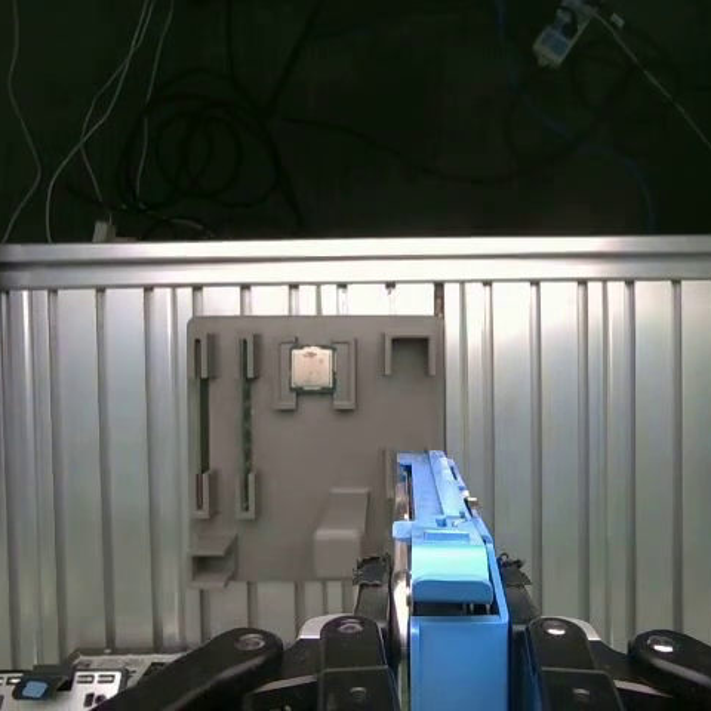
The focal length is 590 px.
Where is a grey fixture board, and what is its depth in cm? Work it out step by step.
Location: (305, 403)
Edge pixels: (192, 452), (398, 450)
Apparent size = sqrt((398 - 192)^2 + (452 - 450)^2) = 206 px
True size ≈ 16.2 cm
Distance from the camera = focal length * true size / apparent size = 590 * 16.2 / 206 = 46.4 cm
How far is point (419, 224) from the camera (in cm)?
129.0
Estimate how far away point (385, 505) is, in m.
0.48
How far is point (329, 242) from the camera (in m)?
0.48
